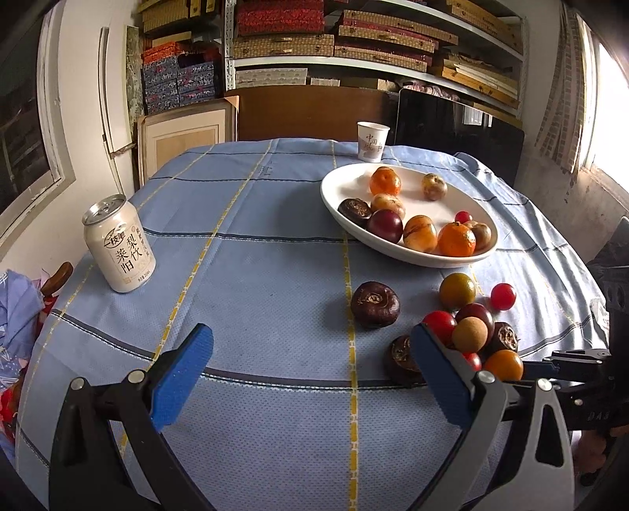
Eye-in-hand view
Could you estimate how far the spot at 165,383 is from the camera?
That's 6.5 cm.

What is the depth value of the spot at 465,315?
Roughly 17.2 cm from the viewpoint.

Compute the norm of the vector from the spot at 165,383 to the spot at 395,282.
Straight line: 21.6 cm.

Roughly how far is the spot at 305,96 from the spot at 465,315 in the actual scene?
Straight line: 129.0 cm.

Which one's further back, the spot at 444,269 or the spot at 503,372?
The spot at 444,269 is deeper.

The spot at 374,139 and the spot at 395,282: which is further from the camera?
Farther: the spot at 374,139

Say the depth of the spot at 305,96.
It's roughly 107.4 cm from the lens.

